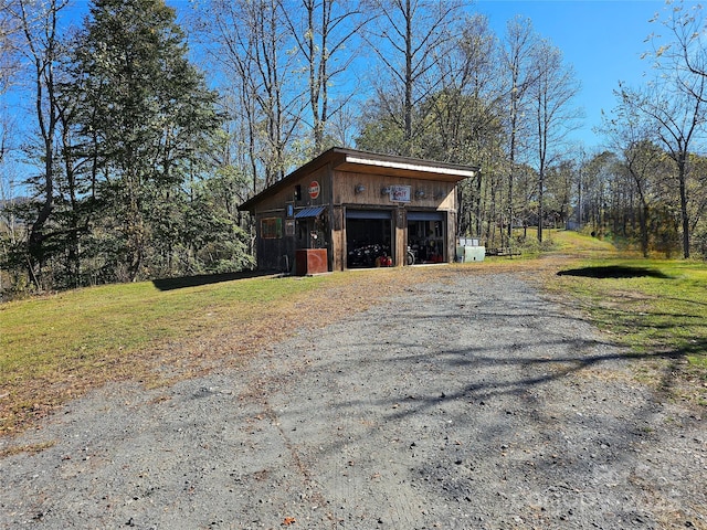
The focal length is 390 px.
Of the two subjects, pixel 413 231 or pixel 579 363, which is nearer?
pixel 579 363

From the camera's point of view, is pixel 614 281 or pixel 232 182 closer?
pixel 614 281

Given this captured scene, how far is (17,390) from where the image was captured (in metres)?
3.91

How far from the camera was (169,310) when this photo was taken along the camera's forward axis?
7.67 meters

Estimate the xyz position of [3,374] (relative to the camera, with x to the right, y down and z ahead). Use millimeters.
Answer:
(-3930, 1235, 4418)

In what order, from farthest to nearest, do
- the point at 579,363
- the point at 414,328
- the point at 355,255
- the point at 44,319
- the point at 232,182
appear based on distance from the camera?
the point at 232,182 → the point at 355,255 → the point at 44,319 → the point at 414,328 → the point at 579,363

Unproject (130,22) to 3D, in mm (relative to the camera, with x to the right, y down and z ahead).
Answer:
(-9308, -10140, 16438)

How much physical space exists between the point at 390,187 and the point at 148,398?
11.9 metres

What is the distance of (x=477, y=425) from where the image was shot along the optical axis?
2.77 metres

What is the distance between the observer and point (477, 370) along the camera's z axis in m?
3.74

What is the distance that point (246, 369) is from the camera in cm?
417

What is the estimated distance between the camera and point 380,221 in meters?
18.9

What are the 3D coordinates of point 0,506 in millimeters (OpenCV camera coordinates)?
(-1919, 1312, 2137)

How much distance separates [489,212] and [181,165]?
22.3 m

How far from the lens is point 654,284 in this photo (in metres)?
8.30

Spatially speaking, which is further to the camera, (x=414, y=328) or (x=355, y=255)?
(x=355, y=255)

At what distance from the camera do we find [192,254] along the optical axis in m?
18.7

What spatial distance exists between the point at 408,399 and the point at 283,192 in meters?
13.3

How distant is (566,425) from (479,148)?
23111 millimetres

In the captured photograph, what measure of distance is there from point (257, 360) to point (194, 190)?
1580 cm

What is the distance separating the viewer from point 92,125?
16.5 m

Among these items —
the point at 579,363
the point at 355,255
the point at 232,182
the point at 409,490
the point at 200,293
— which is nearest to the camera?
the point at 409,490

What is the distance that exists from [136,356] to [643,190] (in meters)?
32.8
